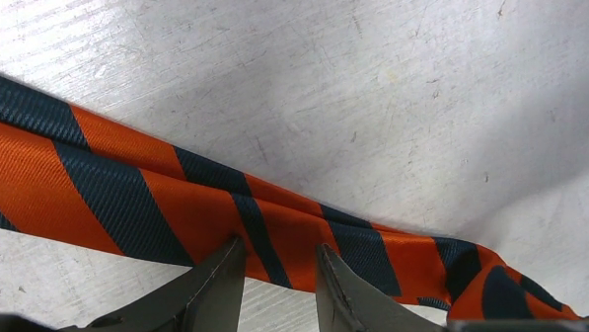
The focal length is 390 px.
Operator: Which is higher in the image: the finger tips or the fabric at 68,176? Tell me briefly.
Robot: In the image, the fabric at 68,176 appears higher than the finger tips.
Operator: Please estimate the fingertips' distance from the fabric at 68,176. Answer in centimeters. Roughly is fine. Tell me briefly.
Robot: Straight-line range from the fingertips to the fabric at 68,176: 8 centimeters.
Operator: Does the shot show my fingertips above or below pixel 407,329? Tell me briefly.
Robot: In the shot, the fingertips are above pixel 407,329.
